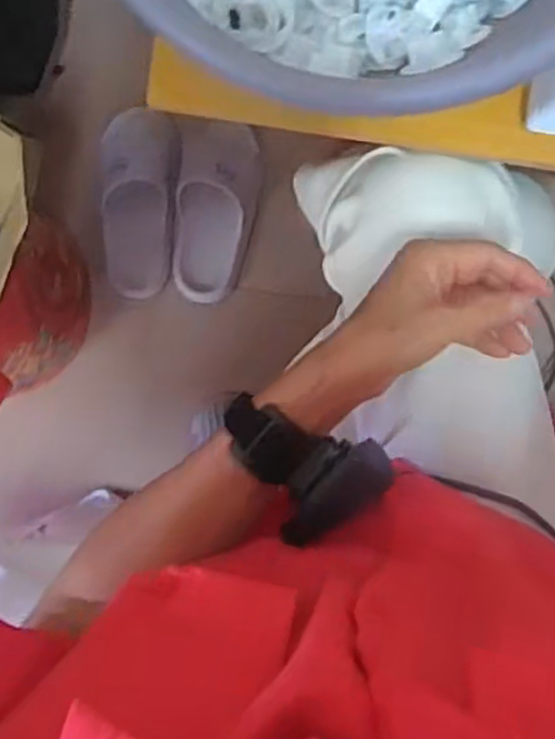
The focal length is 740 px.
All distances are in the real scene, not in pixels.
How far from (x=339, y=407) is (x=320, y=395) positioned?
14 millimetres

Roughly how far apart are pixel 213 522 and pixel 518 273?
0.218 metres

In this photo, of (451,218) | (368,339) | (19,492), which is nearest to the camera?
(368,339)

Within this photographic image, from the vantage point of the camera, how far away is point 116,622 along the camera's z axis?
29.0cm

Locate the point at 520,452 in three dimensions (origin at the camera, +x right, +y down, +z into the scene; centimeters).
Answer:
(15.5, 5.3, 47.3)

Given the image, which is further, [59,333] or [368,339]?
[59,333]

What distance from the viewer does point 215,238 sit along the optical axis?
897mm

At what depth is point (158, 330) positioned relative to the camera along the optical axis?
3.293 ft

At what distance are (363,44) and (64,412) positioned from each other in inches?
27.96

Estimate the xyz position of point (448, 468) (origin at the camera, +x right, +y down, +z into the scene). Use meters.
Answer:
(0.113, 0.065, 0.489)

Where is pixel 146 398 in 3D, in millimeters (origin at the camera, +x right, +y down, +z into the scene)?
(-182, 40, 1026)

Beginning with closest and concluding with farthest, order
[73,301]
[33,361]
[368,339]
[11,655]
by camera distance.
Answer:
1. [11,655]
2. [368,339]
3. [33,361]
4. [73,301]

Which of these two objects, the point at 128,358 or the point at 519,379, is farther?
the point at 128,358

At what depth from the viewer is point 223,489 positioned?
0.399 metres

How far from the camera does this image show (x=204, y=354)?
103.7 centimetres

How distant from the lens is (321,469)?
1.366 feet

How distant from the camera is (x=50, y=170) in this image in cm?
91.1

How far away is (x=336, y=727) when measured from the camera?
0.737 ft

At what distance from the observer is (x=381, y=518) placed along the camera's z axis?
416 mm

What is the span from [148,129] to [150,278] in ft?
0.588

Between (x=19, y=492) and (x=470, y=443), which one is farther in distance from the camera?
(x=19, y=492)

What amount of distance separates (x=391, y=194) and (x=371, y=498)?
18.4 centimetres

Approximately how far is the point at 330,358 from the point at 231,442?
70mm
